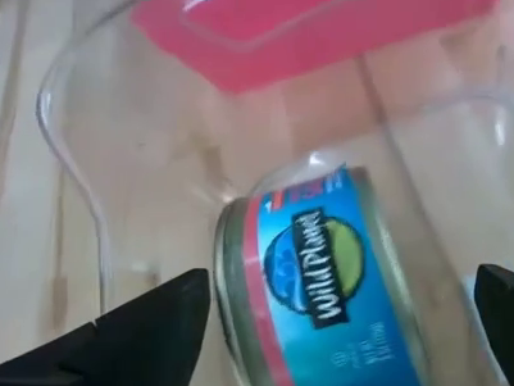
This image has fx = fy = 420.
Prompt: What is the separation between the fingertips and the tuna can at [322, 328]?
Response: 0.5 in

